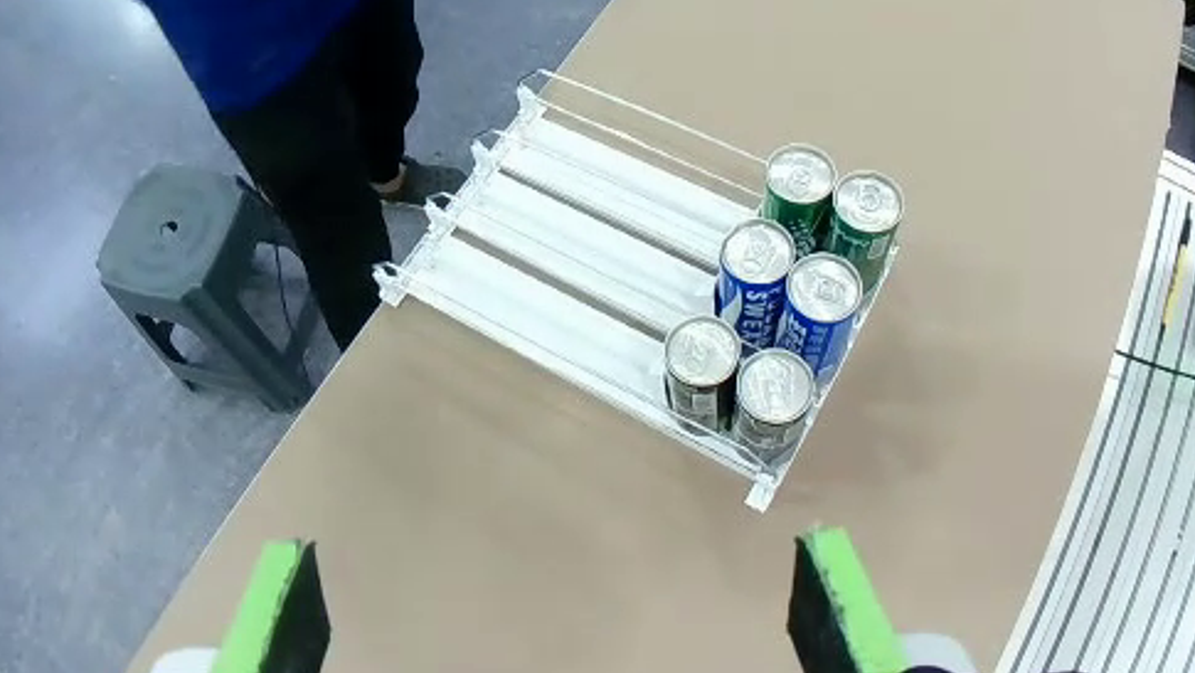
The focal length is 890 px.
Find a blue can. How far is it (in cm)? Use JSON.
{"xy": [757, 255], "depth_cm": 59.5}
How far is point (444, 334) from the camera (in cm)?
76.1
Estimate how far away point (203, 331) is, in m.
1.507
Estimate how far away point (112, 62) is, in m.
2.318
